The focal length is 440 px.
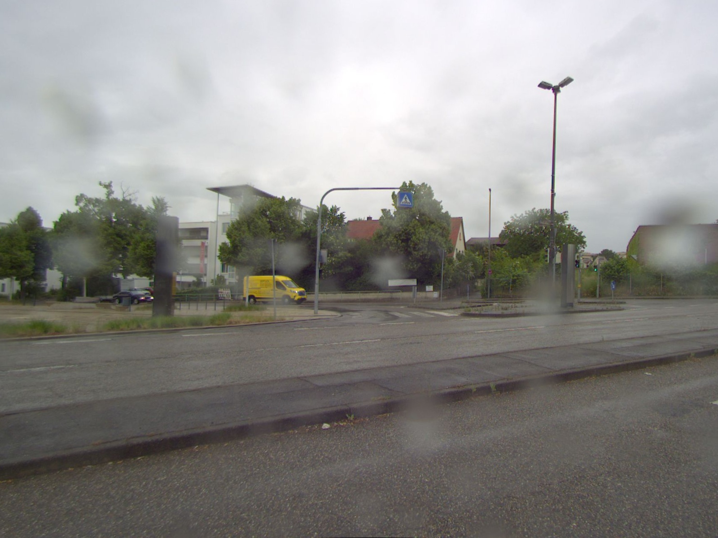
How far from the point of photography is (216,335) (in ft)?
35.2

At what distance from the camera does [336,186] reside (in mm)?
23413

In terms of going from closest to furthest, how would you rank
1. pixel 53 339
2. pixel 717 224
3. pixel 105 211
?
1. pixel 53 339
2. pixel 105 211
3. pixel 717 224

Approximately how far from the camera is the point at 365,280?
154ft

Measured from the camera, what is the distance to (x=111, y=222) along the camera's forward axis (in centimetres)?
5793

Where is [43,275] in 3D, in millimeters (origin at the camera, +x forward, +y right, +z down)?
(73438, -51199, 1001)

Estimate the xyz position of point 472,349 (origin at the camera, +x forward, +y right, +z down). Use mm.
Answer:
(8360, 2176, 1488)

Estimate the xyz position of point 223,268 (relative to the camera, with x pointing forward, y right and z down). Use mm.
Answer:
(74037, -22408, -26)

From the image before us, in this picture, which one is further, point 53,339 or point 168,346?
point 53,339

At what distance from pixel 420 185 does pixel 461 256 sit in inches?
404

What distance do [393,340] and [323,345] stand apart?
1.55 meters

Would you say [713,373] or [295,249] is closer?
[713,373]

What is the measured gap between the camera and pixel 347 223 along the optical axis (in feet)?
236

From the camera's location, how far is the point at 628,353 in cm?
744

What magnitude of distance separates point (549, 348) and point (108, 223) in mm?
61764

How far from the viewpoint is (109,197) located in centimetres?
5832

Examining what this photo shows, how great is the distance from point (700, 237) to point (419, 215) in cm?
5300

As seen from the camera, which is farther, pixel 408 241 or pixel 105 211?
pixel 105 211

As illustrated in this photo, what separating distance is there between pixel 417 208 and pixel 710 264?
26553 millimetres

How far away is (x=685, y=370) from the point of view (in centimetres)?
678

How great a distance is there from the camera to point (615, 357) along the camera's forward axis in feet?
23.3

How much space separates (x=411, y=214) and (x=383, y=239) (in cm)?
402

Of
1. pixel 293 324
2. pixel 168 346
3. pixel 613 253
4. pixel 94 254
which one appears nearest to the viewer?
pixel 168 346
